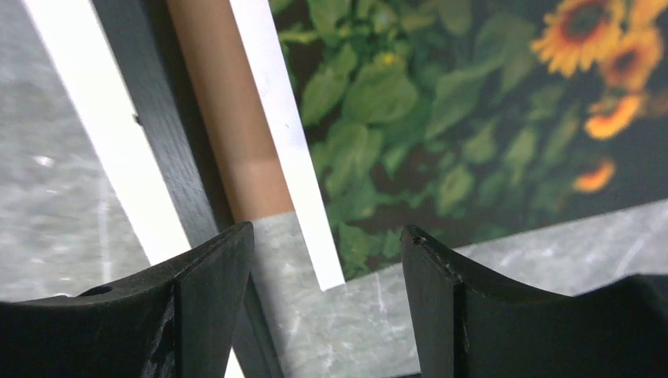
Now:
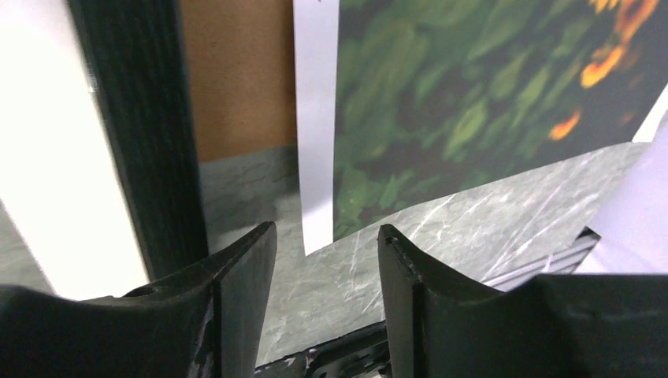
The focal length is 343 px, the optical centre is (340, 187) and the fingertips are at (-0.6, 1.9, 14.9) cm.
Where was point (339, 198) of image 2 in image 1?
[341, 247]
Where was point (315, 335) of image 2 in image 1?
[365, 370]
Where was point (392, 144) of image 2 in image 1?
[379, 206]
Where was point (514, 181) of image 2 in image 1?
[553, 235]
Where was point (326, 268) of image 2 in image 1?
[356, 307]
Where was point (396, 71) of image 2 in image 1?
[362, 155]
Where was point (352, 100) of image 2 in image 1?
[330, 178]
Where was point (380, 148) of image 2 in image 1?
[368, 210]
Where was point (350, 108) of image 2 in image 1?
[331, 183]
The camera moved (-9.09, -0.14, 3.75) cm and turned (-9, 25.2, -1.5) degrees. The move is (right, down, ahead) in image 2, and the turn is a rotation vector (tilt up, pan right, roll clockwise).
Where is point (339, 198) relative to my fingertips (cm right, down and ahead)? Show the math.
Same point in image 1: (341, 247)
Lens distortion: small
Corrected for the turn = (341, 247) rotated by (9, -25.2, 1.5) degrees = (180, 193)
Disparity in x = 180 - 339 = -159 px
Pixels from centre = 180 - 340 = -160 px
Depth = (focal length * move right - pixels from centre * move ahead) / disparity = (343 * (-9.09) - (-160) * 3.75) / (-159) = (-3117.87 - (-600)) / (-159) = -2517.87 / (-159) = 15.8 cm
Right of the camera = (x - centre x) * depth / focal length = (339 - 340) * 15.8 / 343 = 0.0 cm
Down from the camera = (y - centre y) * depth / focal length = (198 - 187) * 15.8 / 343 = 0.5 cm
Offset = (right, down, depth) - fingertips = (0.0, 0.5, 15.8) - (-0.6, 1.9, 14.9) = (0.6, -1.4, 0.9) cm
Between the fingers? no
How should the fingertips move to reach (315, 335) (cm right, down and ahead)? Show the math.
Same point in image 1: (365, 370)
Lens distortion: small
Corrected for the turn = (365, 370) rotated by (9, -25.2, 1.5) degrees = (207, 313)
Disparity in x = 207 - 315 = -108 px
Pixels from centre = 207 - 340 = -133 px
Depth = (focal length * move right - pixels from centre * move ahead) / disparity = (343 * (-9.09) - (-133) * 3.75) / (-108) = (-3117.87 - (-498.75)) / (-108) = -2619.12 / (-108) = 24.3 cm
Right of the camera = (x - centre x) * depth / focal length = (315 - 340) * 24.3 / 343 = -1.8 cm
Down from the camera = (y - centre y) * depth / focal length = (335 - 187) * 24.3 / 343 = 10.5 cm
Offset = (right, down, depth) - fingertips = (-1.8, 10.5, 24.3) - (-0.6, 1.9, 14.9) = (-1.2, 8.6, 9.4) cm
Between the fingers? no
